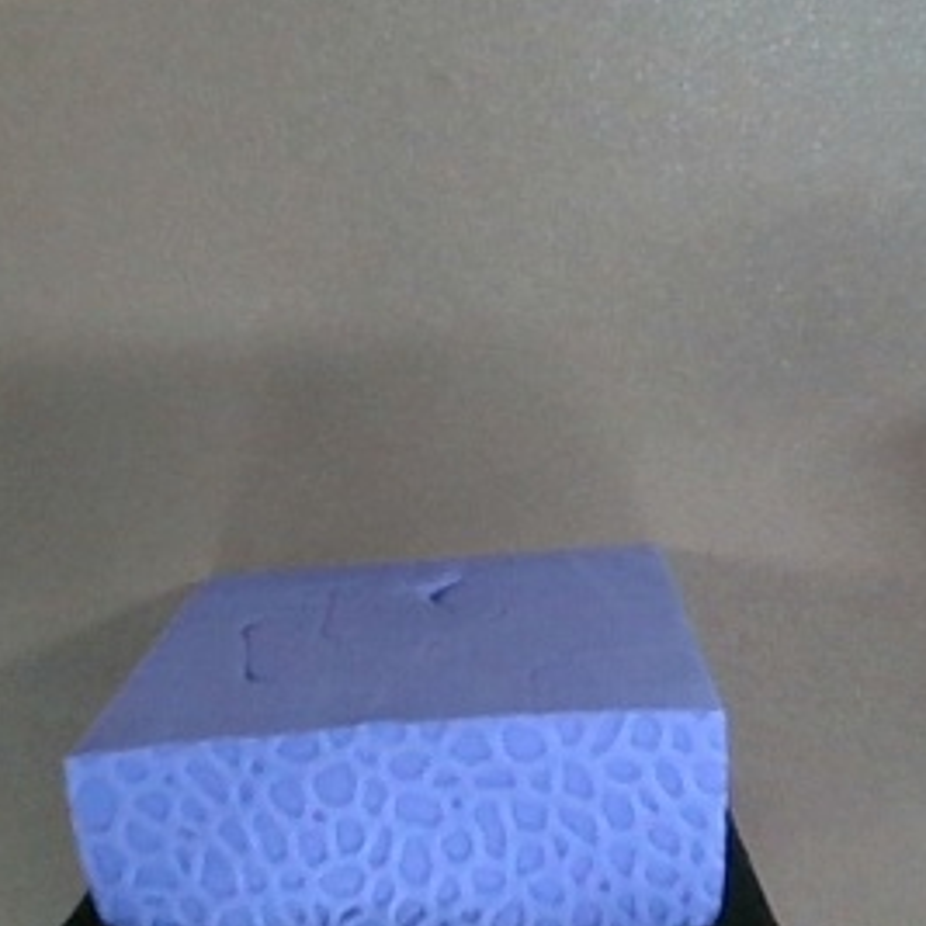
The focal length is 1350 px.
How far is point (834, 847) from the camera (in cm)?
18.6
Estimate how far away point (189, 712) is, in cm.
12.7
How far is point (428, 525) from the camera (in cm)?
17.9
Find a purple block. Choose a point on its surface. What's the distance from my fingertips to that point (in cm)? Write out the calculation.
Where the fingertips would meet: pixel (436, 858), depth: about 16.4 cm
Purple block: pixel (397, 813), depth: about 12.0 cm
Forward = object depth - fingertip depth = 12.0 - 16.4 = -4.4 cm
Right of the fingertips: about -0.1 cm
Down from the fingertips: about -2.0 cm
Straight-line distance = sqrt(forward^2 + right^2 + down^2) = sqrt((-4.4)^2 + (-0.1)^2 + (-2.0)^2) = 4.8 cm
